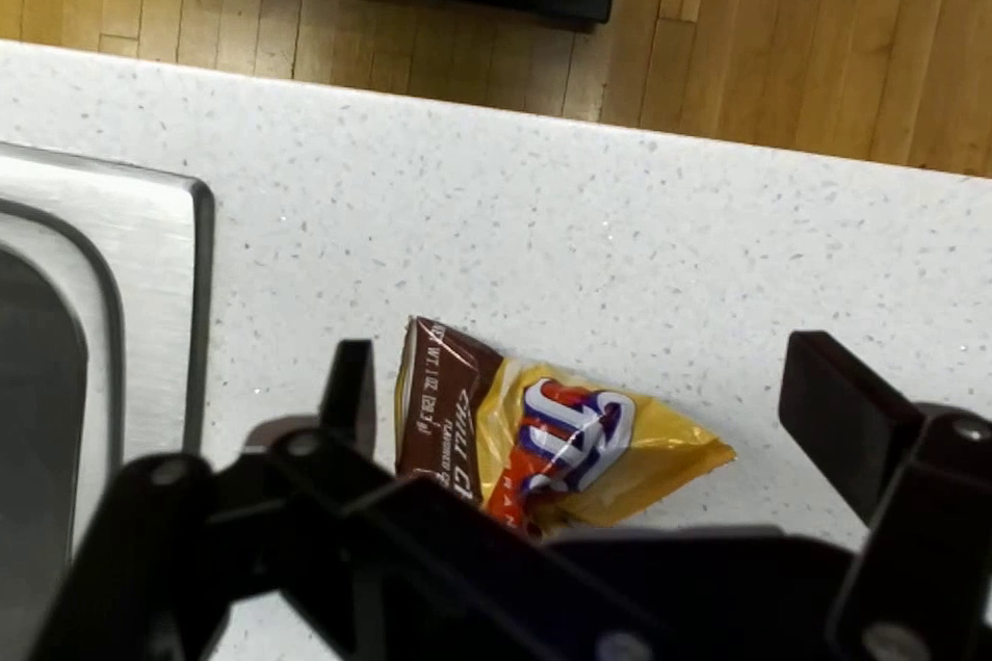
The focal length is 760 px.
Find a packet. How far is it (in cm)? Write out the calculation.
Pixel: (559, 449)
Endpoints: (396, 396), (668, 492)
Size in pixels = √((668 - 396)² + (492 - 396)²) = 288 px
Real size ≈ 10.3 cm
Depth = focal length · real size / size in pixels = 760 · 10.3 / 288 = 27.2 cm
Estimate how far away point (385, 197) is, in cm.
29.8
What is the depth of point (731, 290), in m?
0.300
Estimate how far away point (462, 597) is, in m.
0.077
